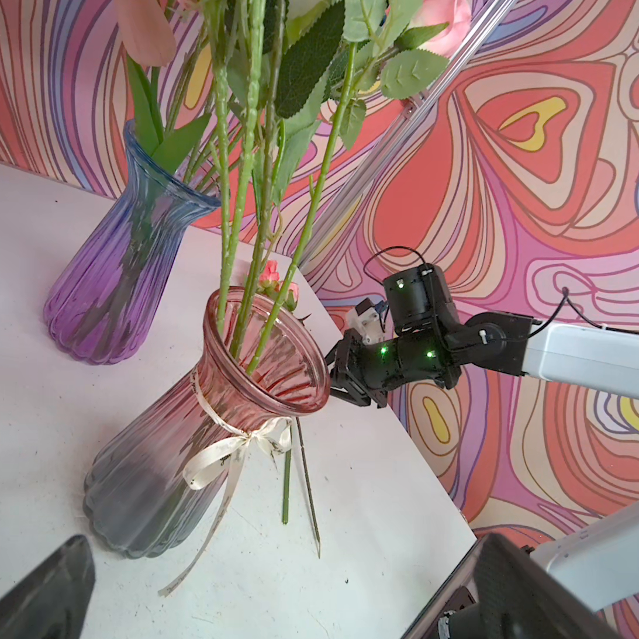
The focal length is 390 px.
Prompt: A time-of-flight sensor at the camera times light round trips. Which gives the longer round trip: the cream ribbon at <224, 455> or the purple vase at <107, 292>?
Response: the purple vase

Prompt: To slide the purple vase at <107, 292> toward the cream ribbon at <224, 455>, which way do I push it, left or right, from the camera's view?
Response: right

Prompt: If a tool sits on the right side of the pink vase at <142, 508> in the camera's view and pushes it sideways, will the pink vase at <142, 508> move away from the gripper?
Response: yes

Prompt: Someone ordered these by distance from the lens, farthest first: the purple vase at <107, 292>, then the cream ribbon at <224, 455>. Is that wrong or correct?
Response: correct

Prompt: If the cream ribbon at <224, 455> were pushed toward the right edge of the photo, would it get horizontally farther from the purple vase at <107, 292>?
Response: yes

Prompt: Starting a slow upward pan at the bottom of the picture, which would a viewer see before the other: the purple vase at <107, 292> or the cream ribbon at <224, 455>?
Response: the cream ribbon

